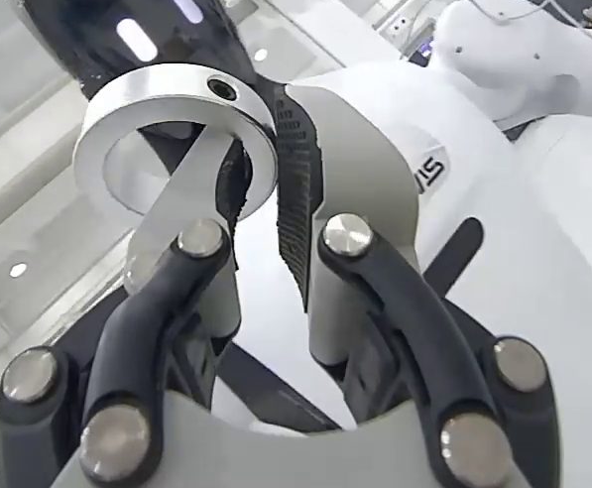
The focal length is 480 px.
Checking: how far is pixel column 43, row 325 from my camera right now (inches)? 251 inches
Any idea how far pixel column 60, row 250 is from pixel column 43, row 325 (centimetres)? 105 centimetres
